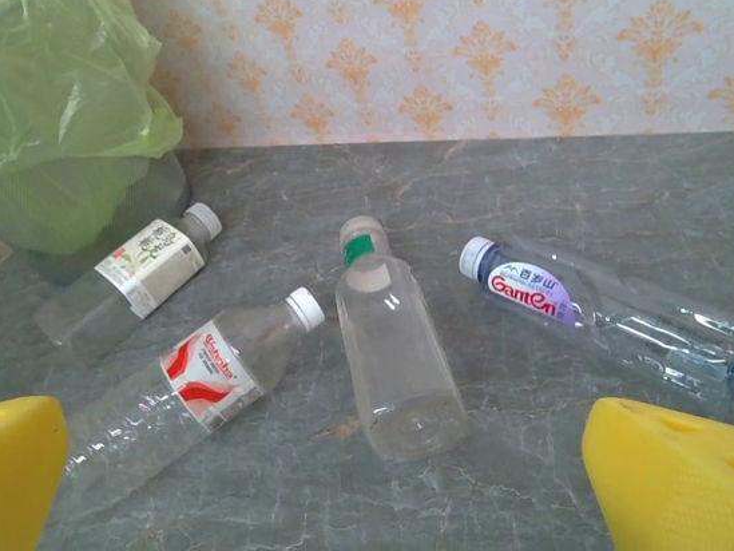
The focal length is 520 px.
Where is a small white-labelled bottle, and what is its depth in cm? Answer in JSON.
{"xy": [412, 411], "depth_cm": 29.4}
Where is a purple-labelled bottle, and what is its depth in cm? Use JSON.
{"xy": [687, 344], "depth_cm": 28.8}
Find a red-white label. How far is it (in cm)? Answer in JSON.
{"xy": [215, 387], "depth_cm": 36.0}
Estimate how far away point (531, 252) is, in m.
0.360
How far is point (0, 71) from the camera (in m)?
0.419
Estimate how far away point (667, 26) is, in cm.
42.7
